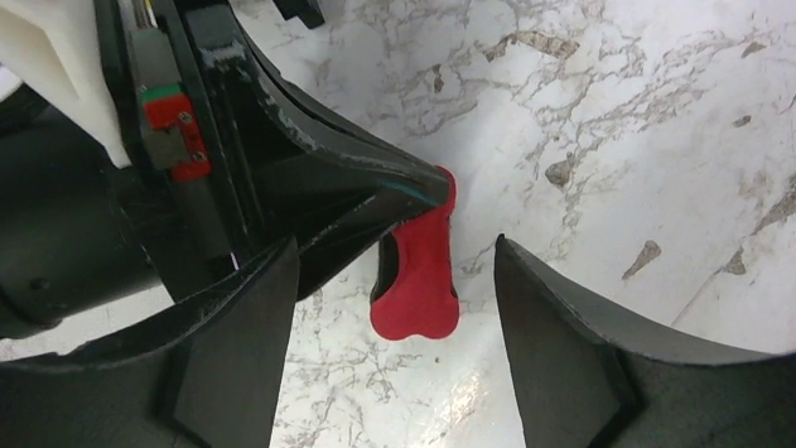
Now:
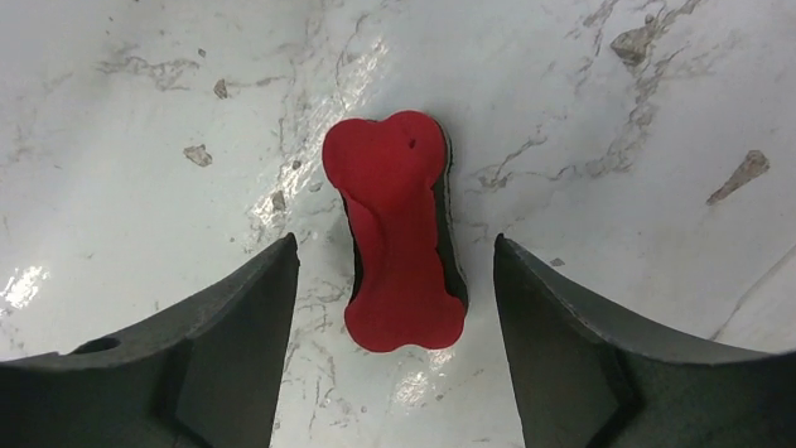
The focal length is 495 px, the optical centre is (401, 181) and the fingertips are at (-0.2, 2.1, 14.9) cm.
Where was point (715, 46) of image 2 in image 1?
[615, 171]
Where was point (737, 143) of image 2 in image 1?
[637, 236]
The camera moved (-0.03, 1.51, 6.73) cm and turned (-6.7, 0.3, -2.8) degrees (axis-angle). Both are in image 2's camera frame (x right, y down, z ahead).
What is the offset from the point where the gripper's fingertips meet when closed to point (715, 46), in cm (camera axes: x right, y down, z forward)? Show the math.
Same point in image 1: (615, 171)
Lens distortion: small
Without the rotation = (615, 171) rotated by (6.7, -0.3, 2.8) degrees = (615, 123)
Parallax in x = 615 - 715 = -100 px
Pixels from centre = 615 - 401 = 214 px
Depth = (focal length * move right - pixels from centre * move ahead) / parallax = (495 * (-0.03) - 214 * 6.73) / (-100) = (-14.85 - 1440.22) / (-100) = -1455.07 / (-100) = 14.6 cm
Right of the camera = (x - centre x) * depth / focal length = (715 - 401) * 14.6 / 495 = 9.3 cm
Down from the camera = (y - centre y) * depth / focal length = (46 - 181) * 14.6 / 495 = -4.0 cm
From the fingertips = (right, down, depth) - fingertips = (9.3, -4.0, 14.6) - (-0.2, 2.1, 14.9) = (9.5, -6.1, -0.3) cm
Would closing now pinch that exact spot? no
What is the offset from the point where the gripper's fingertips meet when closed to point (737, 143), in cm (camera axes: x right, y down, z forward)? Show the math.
Same point in image 1: (637, 236)
Lens distortion: small
Without the rotation = (637, 236) rotated by (6.7, -0.3, 2.8) degrees = (631, 189)
Parallax in x = 631 - 737 = -106 px
Pixels from centre = 631 - 401 = 230 px
Depth = (focal length * move right - pixels from centre * move ahead) / parallax = (495 * (-0.03) - 230 * 6.73) / (-106) = (-14.85 - 1547.9) / (-106) = -1562.75 / (-106) = 14.7 cm
Right of the camera = (x - centre x) * depth / focal length = (737 - 401) * 14.7 / 495 = 10.0 cm
Down from the camera = (y - centre y) * depth / focal length = (143 - 181) * 14.7 / 495 = -1.1 cm
From the fingertips = (right, down, depth) - fingertips = (10.0, -1.1, 14.7) - (-0.2, 2.1, 14.9) = (10.2, -3.2, -0.2) cm
Would closing now pinch that exact spot? no
